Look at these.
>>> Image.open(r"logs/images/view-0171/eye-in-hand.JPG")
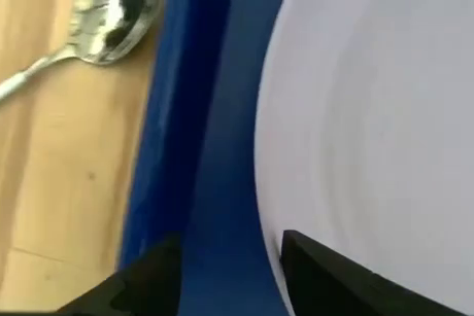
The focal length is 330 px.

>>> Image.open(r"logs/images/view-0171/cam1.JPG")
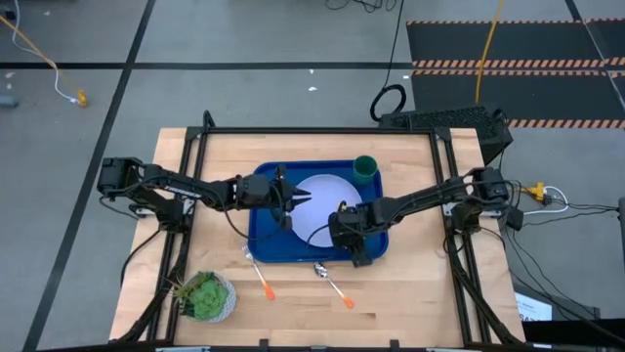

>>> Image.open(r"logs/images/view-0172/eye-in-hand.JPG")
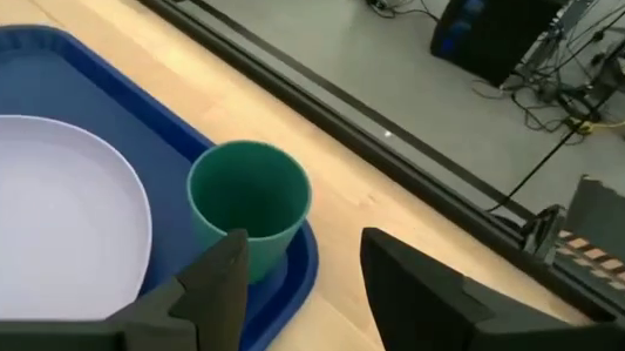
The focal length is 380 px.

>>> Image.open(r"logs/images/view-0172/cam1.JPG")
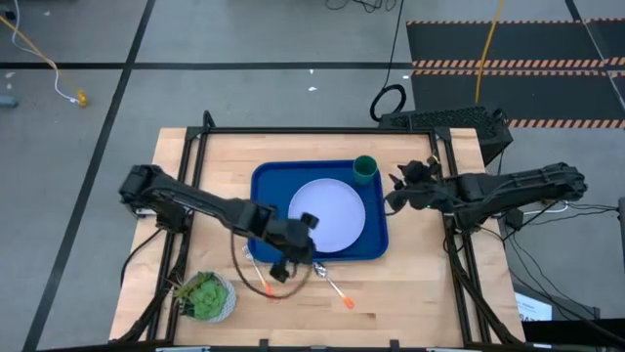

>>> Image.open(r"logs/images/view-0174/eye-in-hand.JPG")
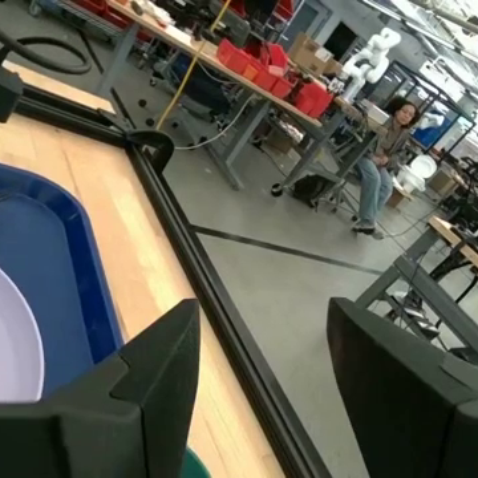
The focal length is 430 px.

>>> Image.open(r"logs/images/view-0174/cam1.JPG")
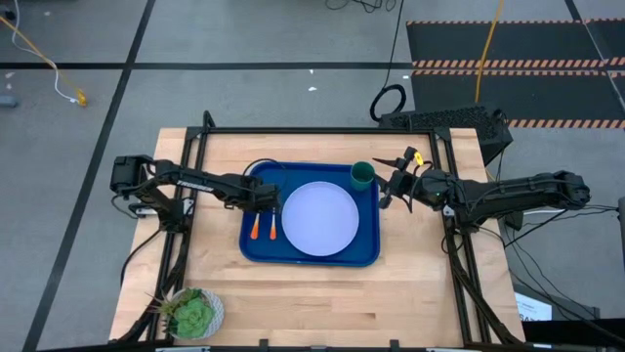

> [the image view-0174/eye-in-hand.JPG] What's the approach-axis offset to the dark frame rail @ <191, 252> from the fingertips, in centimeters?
41.2
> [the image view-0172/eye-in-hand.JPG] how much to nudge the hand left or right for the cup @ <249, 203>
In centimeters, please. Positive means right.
-2.5
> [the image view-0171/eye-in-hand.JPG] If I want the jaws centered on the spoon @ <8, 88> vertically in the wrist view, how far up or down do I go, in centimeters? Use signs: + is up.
4.5
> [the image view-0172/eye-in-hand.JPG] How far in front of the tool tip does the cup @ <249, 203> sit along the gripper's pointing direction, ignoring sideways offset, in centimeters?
17.3
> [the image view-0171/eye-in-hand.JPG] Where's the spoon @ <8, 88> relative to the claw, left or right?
left
